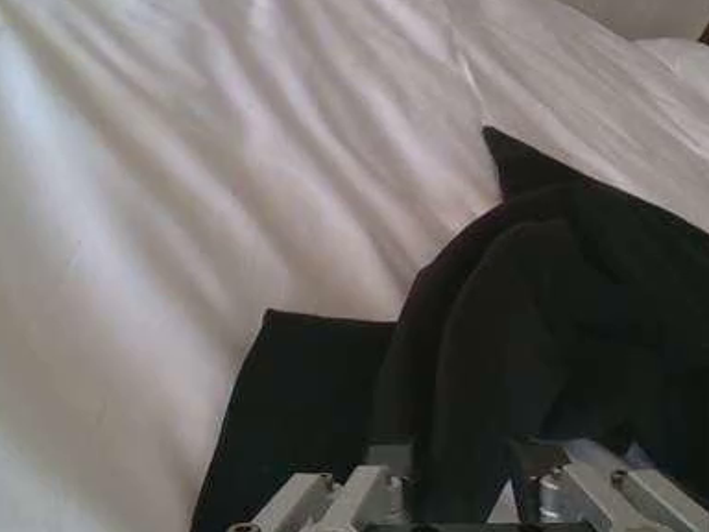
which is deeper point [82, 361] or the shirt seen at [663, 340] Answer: shirt seen at [663, 340]
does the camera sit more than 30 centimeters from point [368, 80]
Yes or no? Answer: Yes
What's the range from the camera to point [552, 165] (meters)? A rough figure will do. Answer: 0.54
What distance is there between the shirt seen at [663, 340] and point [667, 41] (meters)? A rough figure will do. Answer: 1.50
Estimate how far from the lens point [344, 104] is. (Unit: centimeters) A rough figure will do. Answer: 52
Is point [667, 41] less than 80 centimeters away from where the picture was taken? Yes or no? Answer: No
